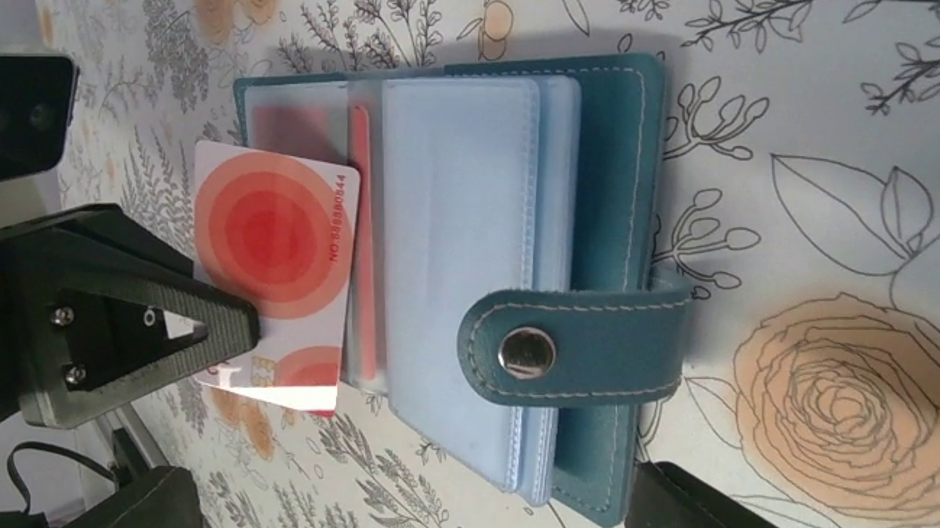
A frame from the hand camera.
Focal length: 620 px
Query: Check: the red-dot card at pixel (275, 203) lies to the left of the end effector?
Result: Yes
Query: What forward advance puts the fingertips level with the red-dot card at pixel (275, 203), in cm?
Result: 10.7
